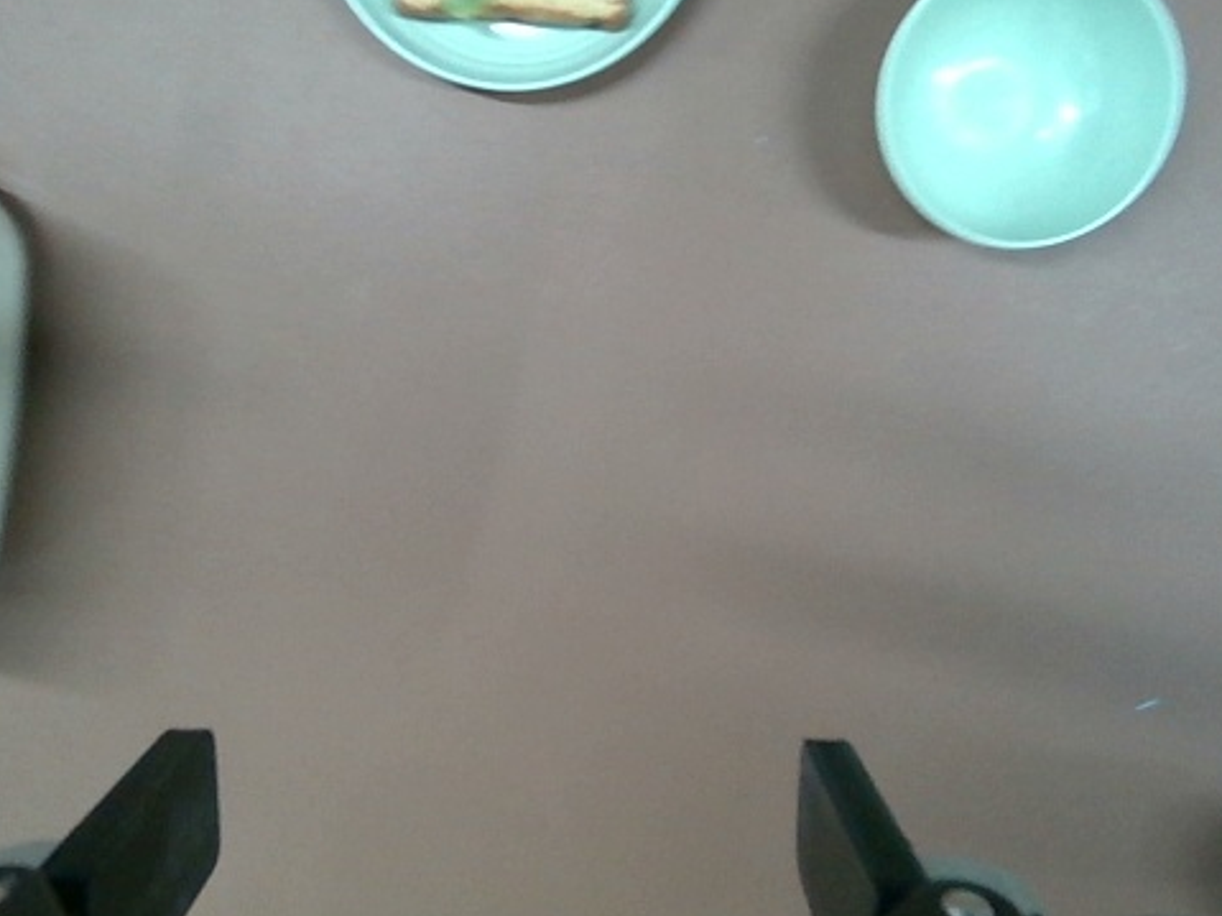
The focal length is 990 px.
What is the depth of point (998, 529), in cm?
53.8
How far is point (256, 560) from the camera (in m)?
0.57
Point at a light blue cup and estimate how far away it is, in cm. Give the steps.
Position in the image: (1031, 90)
Opposite edges: (878, 94), (1185, 94)
Apparent size = 1185 - 878 = 307 px
Physical size: about 13.6 cm
Depth = focal length * physical size / apparent size = 990 * 13.6 / 307 = 43.9 cm
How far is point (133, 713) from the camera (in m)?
0.59
